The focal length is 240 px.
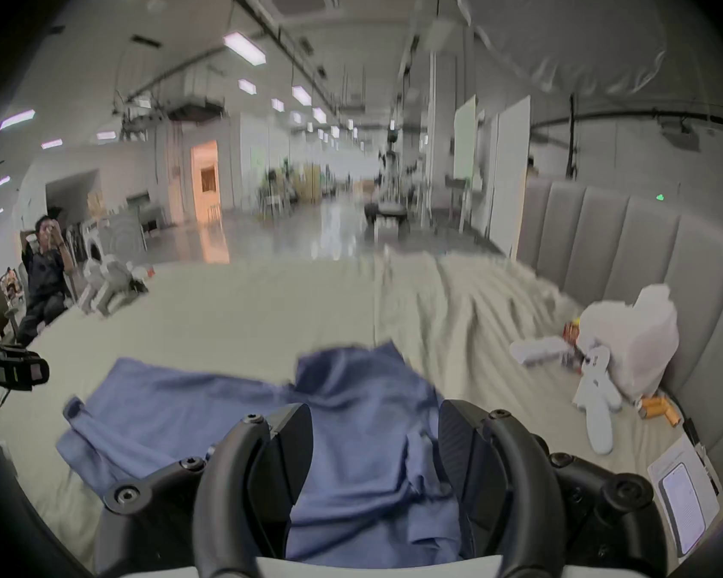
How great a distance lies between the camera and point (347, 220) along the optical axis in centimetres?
448.4

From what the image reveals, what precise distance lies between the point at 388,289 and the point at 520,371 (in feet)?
1.27

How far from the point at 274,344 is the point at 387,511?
1.127 feet

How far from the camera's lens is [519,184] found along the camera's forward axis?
199.9 centimetres

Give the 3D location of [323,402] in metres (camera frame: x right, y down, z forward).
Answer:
(-0.052, 0.151, 0.301)

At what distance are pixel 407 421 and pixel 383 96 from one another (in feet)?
25.57

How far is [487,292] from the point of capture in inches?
23.33

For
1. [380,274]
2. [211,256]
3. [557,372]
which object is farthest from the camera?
[211,256]

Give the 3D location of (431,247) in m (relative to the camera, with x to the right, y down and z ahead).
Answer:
(0.830, -0.497, 2.806)

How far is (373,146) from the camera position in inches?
241.66

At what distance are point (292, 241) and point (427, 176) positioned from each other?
343.9 centimetres

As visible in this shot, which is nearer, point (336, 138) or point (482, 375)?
point (482, 375)

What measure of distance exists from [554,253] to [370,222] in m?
3.46

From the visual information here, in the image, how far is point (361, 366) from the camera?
1.099 feet

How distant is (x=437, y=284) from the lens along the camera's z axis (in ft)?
2.15

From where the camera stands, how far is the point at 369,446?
0.815 ft

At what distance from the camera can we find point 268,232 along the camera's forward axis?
399.8 cm

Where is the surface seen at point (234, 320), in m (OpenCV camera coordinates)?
(-0.295, 0.069, 0.514)

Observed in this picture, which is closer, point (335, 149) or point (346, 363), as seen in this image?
point (346, 363)

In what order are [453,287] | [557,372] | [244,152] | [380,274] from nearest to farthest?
[557,372]
[453,287]
[380,274]
[244,152]

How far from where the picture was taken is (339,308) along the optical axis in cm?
55.5

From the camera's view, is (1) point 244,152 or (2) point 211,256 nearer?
(2) point 211,256

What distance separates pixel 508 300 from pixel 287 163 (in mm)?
7193
